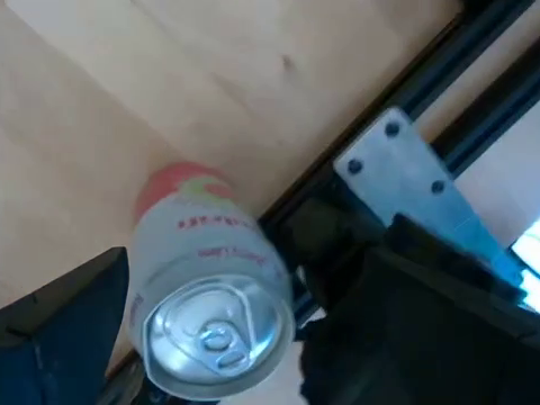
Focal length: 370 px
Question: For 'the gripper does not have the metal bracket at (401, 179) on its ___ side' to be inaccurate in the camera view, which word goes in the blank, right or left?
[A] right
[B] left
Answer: [A] right

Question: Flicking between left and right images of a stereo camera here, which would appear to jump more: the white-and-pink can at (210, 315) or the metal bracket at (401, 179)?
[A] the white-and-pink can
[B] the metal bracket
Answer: [A] the white-and-pink can

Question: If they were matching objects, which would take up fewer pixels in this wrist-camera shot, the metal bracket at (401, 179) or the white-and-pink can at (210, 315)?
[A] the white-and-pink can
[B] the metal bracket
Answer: [B] the metal bracket

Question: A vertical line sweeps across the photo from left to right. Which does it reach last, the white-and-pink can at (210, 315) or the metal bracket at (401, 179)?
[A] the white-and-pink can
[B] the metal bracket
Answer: [B] the metal bracket

